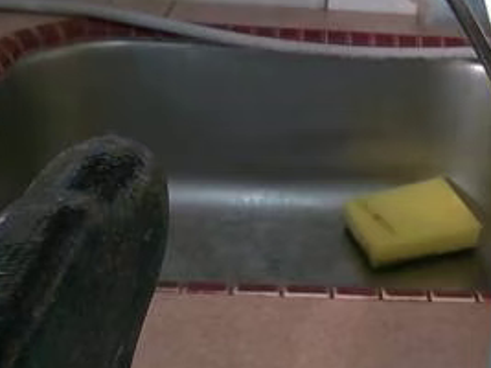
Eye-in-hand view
[request] If I pad the canvas so the yellow sponge ends up centred, which side needs no padding, left or right?
[reply] left
[request] Gust hitting the yellow sponge on its outward-facing side: would it move right or left in the photo?
[reply] left
